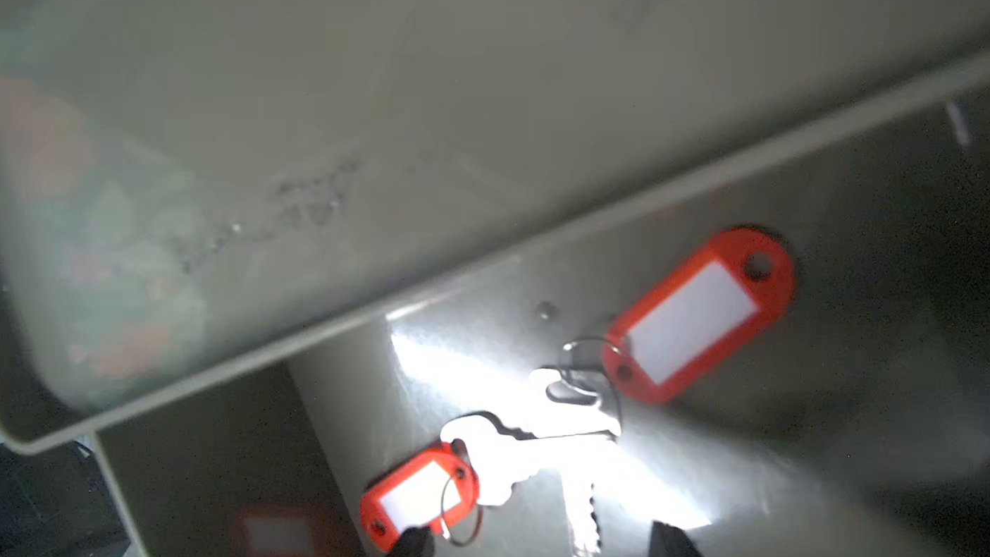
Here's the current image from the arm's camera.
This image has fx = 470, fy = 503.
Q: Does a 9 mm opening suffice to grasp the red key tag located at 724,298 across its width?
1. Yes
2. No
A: 2.
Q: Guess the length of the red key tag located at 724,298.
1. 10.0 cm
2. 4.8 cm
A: 2.
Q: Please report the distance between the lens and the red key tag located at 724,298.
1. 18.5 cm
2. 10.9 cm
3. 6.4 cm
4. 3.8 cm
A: 2.
